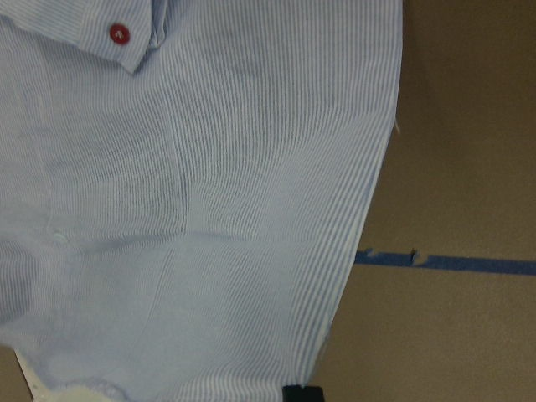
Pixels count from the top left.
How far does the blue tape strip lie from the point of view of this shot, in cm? About 26.9 cm
